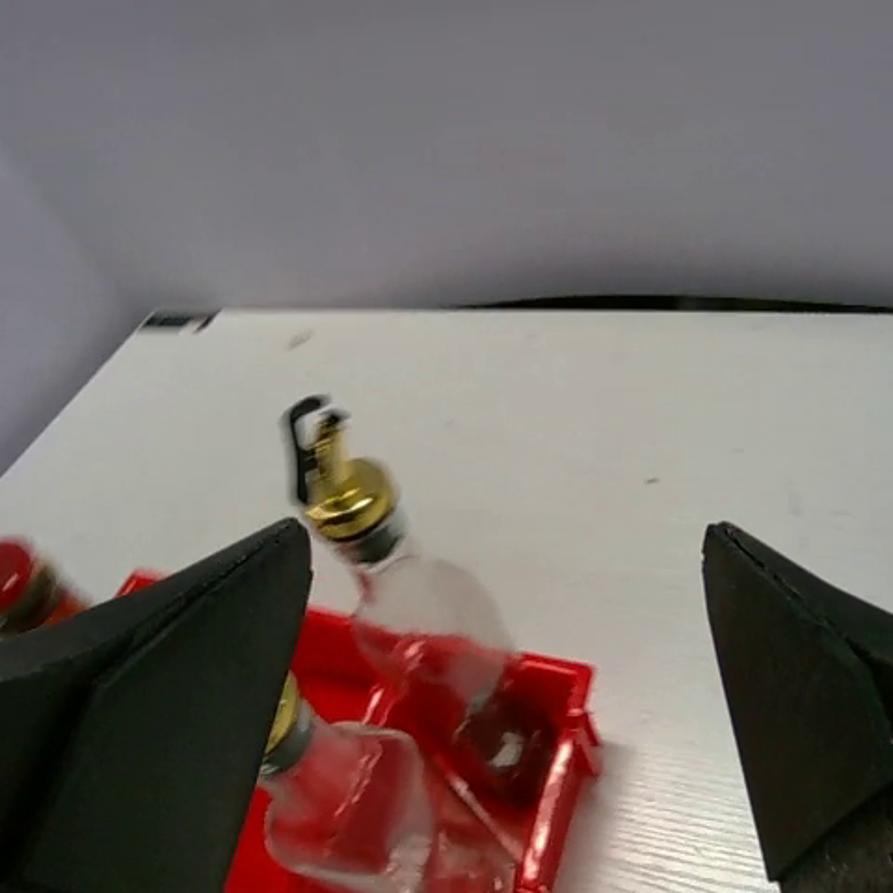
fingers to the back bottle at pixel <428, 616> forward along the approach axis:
0.064 metres
